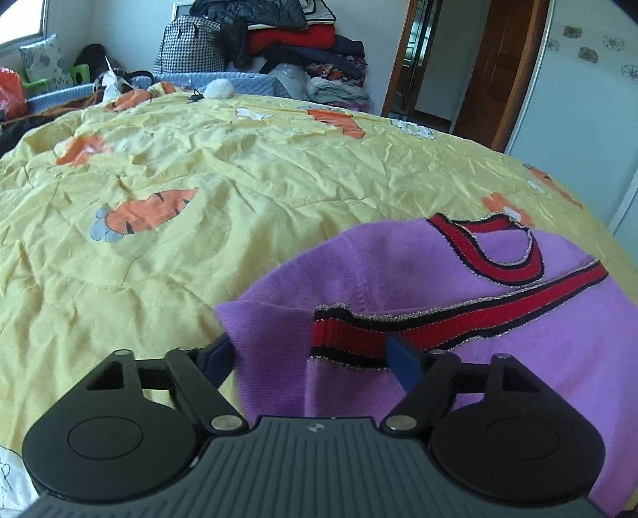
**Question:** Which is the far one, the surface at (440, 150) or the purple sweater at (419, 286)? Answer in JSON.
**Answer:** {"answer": "surface at (440, 150)"}

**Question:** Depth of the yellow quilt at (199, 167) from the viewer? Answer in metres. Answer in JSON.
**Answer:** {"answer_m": 0.271}

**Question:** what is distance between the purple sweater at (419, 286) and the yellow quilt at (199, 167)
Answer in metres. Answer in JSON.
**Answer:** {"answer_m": 0.232}

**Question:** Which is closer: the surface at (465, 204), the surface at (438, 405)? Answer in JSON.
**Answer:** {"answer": "surface at (438, 405)"}

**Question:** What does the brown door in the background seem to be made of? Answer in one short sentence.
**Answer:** It seems to be made of wood.

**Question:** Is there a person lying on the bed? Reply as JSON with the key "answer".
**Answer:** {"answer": "no"}

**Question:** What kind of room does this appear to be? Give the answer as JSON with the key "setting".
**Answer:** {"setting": "bedroom"}

